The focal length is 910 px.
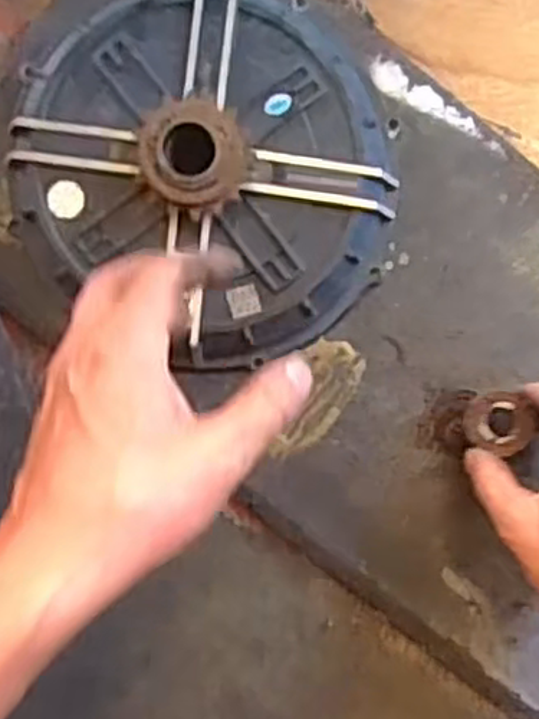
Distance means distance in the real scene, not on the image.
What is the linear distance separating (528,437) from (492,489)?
0.151 ft

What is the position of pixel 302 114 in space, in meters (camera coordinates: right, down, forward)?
(0.022, -0.131, 0.525)

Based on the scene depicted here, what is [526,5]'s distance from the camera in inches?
23.90

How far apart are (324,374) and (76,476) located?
9.74 inches

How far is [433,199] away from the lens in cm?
53.7

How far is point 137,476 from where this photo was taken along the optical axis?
31.4 centimetres

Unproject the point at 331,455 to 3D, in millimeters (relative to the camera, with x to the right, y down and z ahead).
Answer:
(38, 58, 538)

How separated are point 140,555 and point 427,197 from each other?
1.011 feet

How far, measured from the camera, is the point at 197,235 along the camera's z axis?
0.525 meters

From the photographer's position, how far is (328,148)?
1.719 feet

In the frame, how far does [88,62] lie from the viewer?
0.533 metres

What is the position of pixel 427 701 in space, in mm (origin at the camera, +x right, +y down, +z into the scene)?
(95, 208, 522)

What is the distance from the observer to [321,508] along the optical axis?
53.7 centimetres

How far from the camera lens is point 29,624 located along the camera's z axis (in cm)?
29.2

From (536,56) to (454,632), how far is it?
1.232 ft

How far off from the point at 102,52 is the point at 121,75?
15 millimetres

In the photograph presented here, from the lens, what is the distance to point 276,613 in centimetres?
53.9

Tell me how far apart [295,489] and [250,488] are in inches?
1.03
